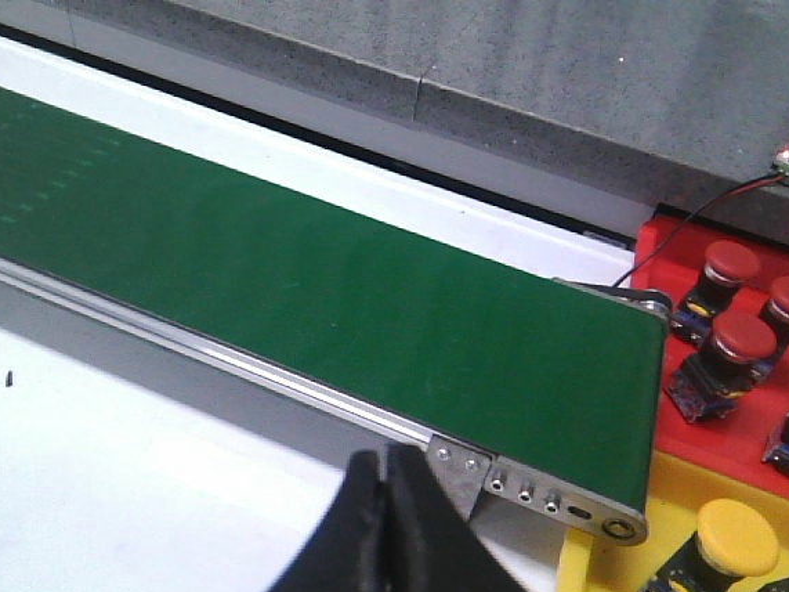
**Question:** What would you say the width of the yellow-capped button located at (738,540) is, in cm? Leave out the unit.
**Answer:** 3.7

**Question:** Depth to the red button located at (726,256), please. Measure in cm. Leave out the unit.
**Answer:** 47.9

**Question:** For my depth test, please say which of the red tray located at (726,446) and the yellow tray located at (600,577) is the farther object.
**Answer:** red tray

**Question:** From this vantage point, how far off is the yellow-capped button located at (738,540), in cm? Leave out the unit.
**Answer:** 32.0

